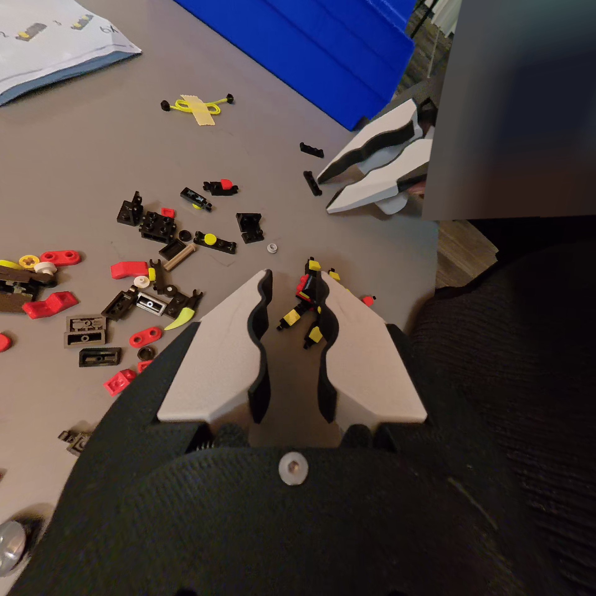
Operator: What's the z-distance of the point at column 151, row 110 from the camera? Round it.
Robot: ~0.20 meters.
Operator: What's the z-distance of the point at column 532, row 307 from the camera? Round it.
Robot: ~0.20 meters.
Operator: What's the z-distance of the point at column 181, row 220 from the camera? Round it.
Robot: ~0.18 meters.
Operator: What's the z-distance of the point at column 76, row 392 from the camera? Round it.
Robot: ~0.12 meters.
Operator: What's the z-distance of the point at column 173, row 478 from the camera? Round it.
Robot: ~0.05 meters.
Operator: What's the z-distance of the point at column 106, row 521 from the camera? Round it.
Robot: ~0.04 meters.
